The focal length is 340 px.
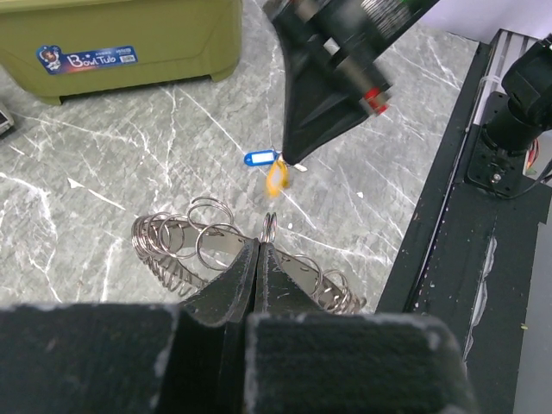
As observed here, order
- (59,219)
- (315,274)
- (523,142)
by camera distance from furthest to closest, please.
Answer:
(523,142)
(59,219)
(315,274)

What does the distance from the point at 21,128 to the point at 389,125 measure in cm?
55.2

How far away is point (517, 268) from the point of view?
1.332 feet

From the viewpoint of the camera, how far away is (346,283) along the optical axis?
1.295ft

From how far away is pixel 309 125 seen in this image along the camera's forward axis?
265mm

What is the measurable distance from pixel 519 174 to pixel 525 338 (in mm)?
225

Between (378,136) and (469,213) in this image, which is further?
(378,136)

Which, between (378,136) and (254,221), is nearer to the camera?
(254,221)

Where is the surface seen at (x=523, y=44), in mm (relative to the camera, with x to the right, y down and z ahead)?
(465, -308, 624)

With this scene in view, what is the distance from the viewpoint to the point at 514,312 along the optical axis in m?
0.381

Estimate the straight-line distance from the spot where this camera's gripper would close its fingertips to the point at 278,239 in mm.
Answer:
272

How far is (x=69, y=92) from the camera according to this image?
1.622 feet

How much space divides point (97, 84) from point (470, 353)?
596mm

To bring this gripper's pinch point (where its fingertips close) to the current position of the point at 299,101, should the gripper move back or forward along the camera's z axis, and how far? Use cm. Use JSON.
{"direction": "forward", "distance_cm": 10.2}

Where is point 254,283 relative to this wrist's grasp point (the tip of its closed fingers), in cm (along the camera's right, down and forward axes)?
(0.0, 0.4, -4.9)

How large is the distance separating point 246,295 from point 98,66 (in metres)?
0.498

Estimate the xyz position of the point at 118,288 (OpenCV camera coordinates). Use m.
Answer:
(-0.180, 0.091, 0.386)

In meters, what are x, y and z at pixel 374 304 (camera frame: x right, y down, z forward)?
(0.114, 0.109, 0.385)

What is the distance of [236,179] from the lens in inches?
18.18

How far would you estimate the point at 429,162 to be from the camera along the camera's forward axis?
48.5 centimetres

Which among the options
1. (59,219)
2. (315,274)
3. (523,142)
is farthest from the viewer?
(523,142)

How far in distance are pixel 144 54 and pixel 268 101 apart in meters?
0.190

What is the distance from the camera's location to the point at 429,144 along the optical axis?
19.77 inches

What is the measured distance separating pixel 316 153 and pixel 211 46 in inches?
8.54

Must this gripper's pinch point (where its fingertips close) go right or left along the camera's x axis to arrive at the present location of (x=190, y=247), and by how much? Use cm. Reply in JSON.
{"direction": "left", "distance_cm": 9.9}

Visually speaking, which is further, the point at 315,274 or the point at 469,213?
the point at 469,213

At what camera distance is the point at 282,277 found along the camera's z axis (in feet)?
0.337
